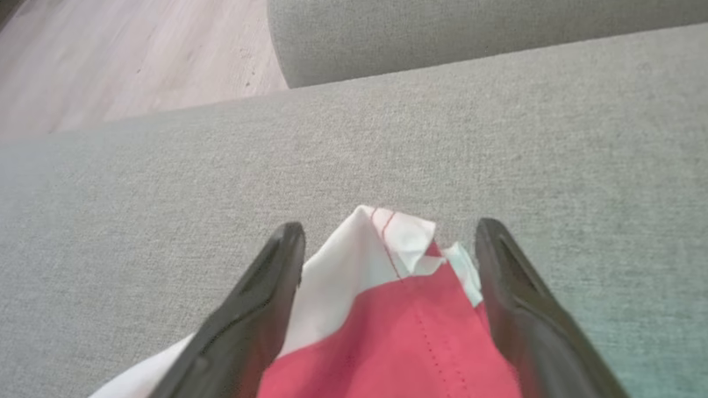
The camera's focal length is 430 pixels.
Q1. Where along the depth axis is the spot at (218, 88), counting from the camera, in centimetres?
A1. 99.2 centimetres

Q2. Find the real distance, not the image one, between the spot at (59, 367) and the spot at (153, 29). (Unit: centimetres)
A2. 129.6 centimetres

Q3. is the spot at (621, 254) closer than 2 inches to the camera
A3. no

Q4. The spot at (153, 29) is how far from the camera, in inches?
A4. 50.0 inches

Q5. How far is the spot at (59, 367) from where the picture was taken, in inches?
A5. 7.5 inches

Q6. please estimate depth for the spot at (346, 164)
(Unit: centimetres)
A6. 18.6 centimetres

